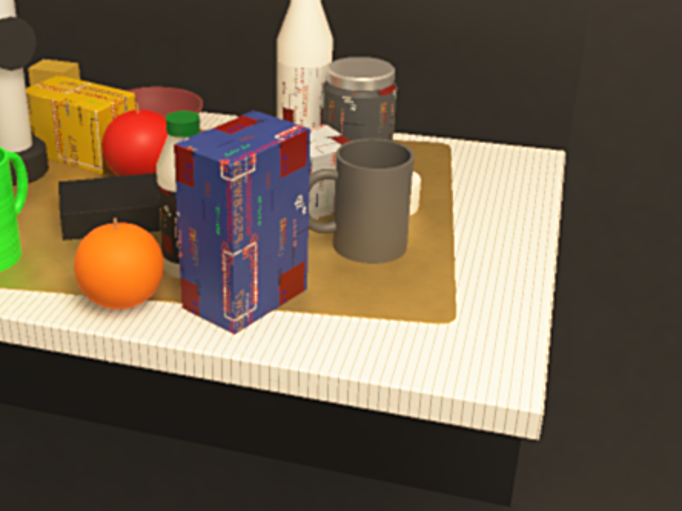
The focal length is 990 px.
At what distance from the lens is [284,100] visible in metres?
1.09

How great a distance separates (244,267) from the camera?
0.80 meters

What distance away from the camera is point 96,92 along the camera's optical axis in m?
1.09

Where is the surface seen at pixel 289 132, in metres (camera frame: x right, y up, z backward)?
(-0.042, 0.100, -0.801)

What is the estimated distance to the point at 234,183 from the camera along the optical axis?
0.75m

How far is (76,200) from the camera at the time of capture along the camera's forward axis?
3.158 feet

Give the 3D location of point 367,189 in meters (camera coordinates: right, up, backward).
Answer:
(0.024, 0.060, -0.896)

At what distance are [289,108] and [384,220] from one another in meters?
0.24

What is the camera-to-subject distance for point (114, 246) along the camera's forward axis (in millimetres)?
810

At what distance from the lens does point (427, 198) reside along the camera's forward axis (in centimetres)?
105.7

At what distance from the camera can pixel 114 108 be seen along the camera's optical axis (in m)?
1.07

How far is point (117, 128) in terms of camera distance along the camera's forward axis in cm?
102.8

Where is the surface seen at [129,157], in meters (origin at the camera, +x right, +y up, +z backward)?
(-0.222, 0.104, -1.022)

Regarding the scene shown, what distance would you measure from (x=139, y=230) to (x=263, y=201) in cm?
12.0
